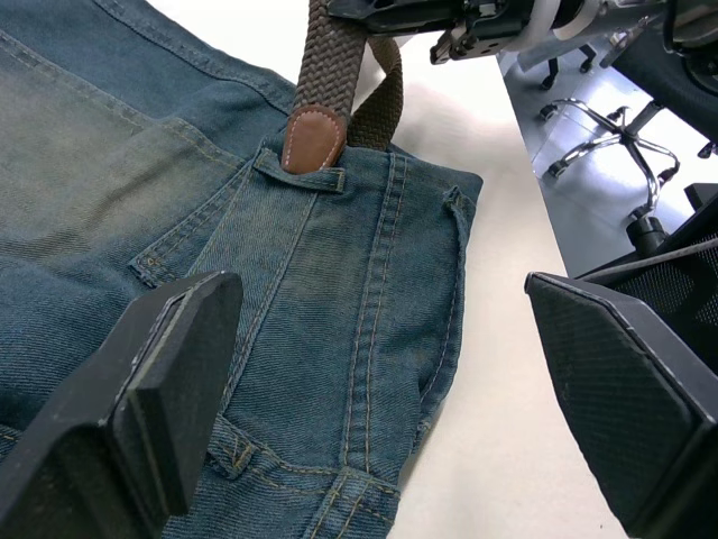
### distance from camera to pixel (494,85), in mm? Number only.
365

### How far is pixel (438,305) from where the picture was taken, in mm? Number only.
220

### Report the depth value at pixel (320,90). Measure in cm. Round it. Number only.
26

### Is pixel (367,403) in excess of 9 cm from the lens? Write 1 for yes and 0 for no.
1

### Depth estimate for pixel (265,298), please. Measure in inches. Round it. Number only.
8

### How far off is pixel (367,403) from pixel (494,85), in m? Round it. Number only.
0.30

